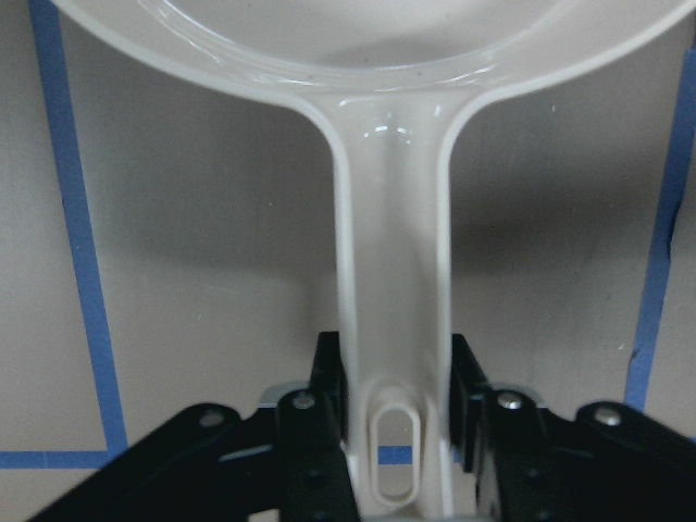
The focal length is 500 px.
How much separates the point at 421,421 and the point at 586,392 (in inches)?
4.55

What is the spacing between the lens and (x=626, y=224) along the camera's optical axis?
213 millimetres

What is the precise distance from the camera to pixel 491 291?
21.7 cm

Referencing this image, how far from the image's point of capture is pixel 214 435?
9.8 centimetres

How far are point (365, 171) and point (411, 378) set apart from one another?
0.064 meters

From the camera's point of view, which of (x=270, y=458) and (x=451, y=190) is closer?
(x=270, y=458)

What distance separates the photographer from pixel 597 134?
0.671ft

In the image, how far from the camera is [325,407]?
10.8cm

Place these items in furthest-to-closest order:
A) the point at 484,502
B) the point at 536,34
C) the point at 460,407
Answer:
the point at 536,34 > the point at 460,407 > the point at 484,502

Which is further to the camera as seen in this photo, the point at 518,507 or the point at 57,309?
the point at 57,309

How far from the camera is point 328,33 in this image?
180 mm

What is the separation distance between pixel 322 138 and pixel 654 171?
0.453 feet

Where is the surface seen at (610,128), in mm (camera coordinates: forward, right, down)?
(204, 105, -53)

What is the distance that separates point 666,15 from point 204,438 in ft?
0.561

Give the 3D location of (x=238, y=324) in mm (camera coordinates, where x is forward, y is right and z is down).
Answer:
(217, -49, 28)

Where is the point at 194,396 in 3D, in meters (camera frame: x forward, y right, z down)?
(0.224, -0.071, 0.061)

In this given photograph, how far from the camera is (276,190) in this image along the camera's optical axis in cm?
20.6

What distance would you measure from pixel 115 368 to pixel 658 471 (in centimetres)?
20.5

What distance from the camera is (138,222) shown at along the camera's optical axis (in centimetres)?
20.8

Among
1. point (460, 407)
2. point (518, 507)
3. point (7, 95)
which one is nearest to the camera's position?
point (518, 507)

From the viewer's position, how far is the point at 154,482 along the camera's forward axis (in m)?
0.086

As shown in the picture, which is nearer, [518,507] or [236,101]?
[518,507]
